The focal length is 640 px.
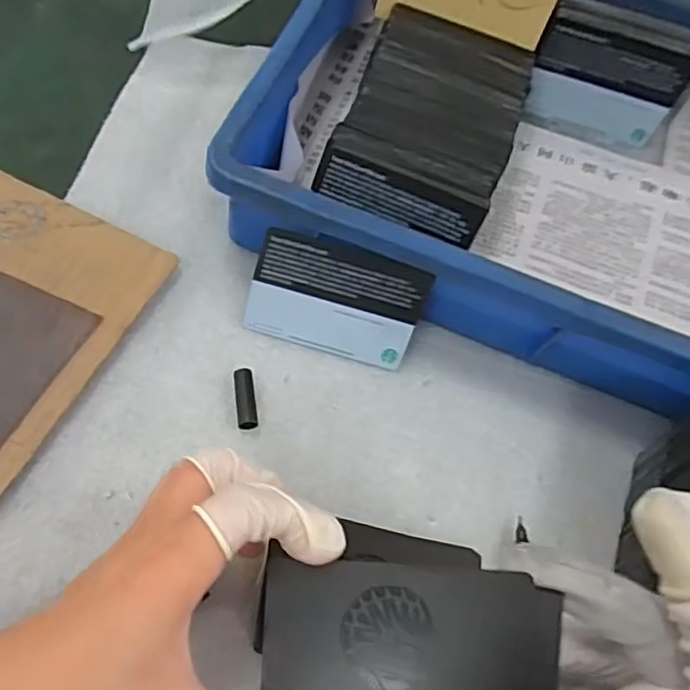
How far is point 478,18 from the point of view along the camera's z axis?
0.412 meters

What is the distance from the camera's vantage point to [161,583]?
179mm

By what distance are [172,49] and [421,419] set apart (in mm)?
292

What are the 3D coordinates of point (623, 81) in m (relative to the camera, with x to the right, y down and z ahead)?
(0.156, -0.150, 0.456)

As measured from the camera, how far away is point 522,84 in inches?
16.11

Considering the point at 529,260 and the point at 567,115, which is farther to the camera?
the point at 567,115

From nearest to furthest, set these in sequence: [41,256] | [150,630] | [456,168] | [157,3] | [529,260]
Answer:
[150,630]
[41,256]
[456,168]
[529,260]
[157,3]

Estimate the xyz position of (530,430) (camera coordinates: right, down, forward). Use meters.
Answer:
(0.090, 0.047, 0.352)

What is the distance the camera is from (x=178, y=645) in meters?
0.178

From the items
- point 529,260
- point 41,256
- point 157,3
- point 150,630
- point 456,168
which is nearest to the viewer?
point 150,630

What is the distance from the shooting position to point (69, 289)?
0.320m

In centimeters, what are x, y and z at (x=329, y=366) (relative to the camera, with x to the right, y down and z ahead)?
(-1.2, 1.4, 34.3)

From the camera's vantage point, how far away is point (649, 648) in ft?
0.671

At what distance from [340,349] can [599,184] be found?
0.676 ft

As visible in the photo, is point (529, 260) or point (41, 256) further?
point (529, 260)

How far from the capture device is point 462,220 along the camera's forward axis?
356mm

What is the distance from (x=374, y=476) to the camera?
31.6 centimetres

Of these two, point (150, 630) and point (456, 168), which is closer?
point (150, 630)

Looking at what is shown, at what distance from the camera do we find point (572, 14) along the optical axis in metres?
0.439

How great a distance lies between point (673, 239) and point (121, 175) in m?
0.323

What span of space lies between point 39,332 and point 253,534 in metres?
0.180

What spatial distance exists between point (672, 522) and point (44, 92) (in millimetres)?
398

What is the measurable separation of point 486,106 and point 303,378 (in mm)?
181
